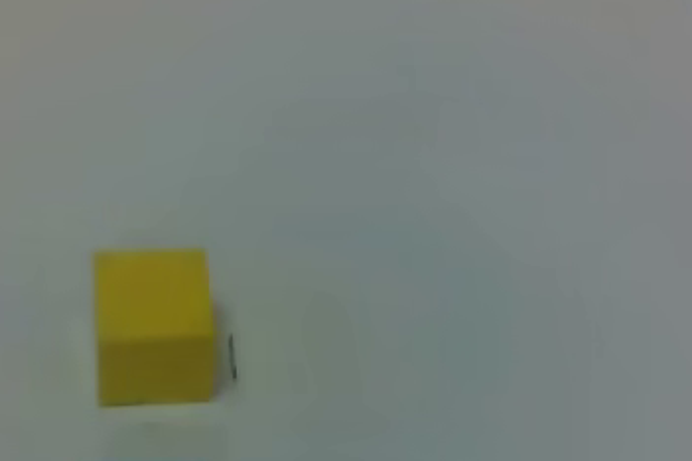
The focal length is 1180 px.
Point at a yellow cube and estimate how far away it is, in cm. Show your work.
Pixel: (156, 318)
Endpoints: (152, 252), (158, 402)
Size in the image = √((158 - 152)² + (402 - 252)²) = 150 px
True size ≈ 5.1 cm
Depth = focal length · true size / size in the image = 1180 · 5.1 / 150 = 40.1 cm
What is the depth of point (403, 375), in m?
0.431
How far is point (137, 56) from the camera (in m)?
0.530
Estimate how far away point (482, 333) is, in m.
0.446
